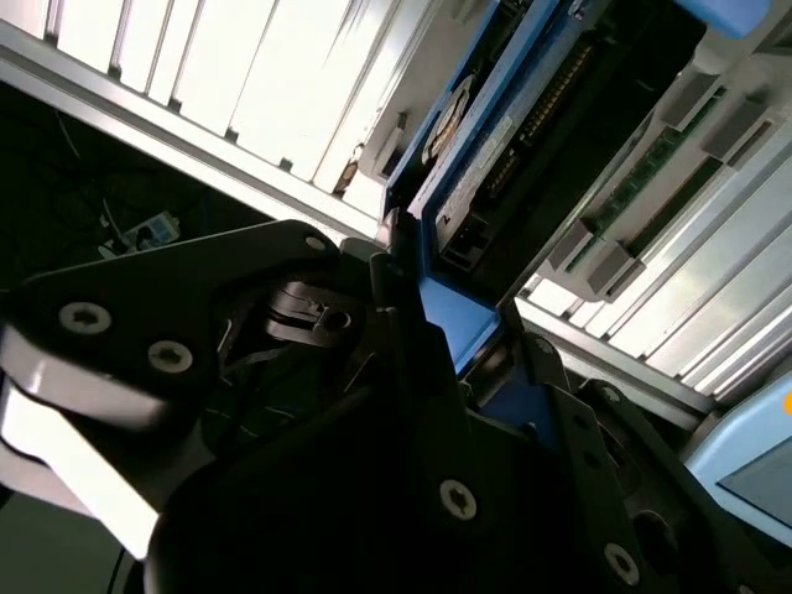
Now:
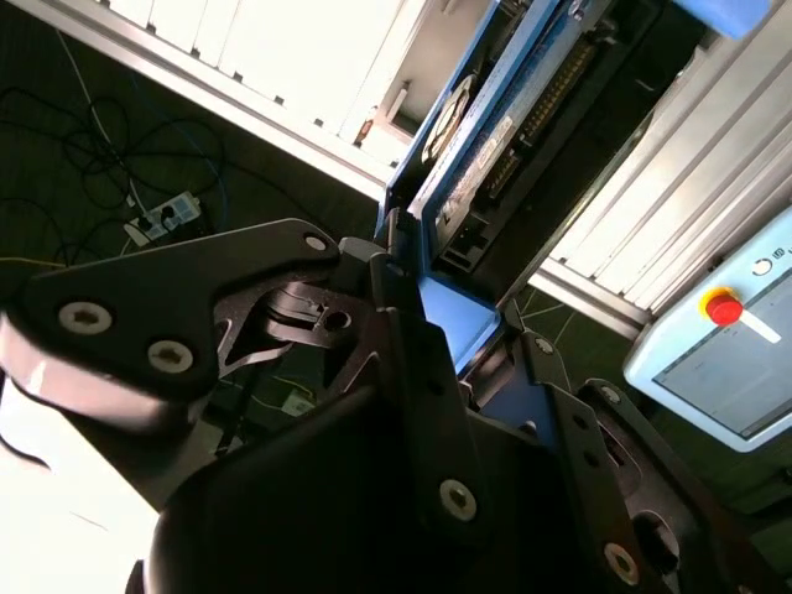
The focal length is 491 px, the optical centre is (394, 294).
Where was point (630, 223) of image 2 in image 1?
[695, 293]
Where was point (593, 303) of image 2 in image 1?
[637, 386]
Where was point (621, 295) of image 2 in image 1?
[678, 378]
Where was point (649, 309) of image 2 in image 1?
[711, 396]
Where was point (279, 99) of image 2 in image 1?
[231, 135]
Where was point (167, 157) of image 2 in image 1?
[143, 175]
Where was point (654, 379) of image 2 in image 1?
[720, 482]
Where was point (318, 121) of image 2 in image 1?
[285, 163]
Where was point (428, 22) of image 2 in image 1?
[430, 36]
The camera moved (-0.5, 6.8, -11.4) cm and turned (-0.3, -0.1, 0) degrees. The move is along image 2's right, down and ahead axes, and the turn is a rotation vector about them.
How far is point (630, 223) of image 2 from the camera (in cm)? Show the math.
Same point in image 1: (695, 293)
Lens distortion: small
Without the rotation = (695, 293) rotated by (0.3, 0.1, 0) degrees = (696, 290)
Shift in y = 290 − 223 = 67 px
Pixels from centre = 290 − 294 = -4 px
Depth = (focal length × move down − pixels from centre × move ahead) / shift = (491 × 6.8 − (-4) × (-11.4)) / 67 = (3338.8 − 45.6) / 67 = 3293.2 / 67 = 49.2 cm
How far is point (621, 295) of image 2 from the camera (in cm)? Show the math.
Same point in image 1: (678, 378)
Lens distortion: small
Without the rotation = (678, 378) rotated by (0.3, 0.1, 0) degrees = (679, 375)
Shift in y = 375 − 295 = 80 px
Pixels from centre = 375 − 294 = 81 px
Depth = (focal length × move down − pixels from centre × move ahead) / shift = (491 × 6.8 − 81 × (-11.4)) / 80 = (3338.8 − (-923.4)) / 80 = 4262.2 / 80 = 53.3 cm
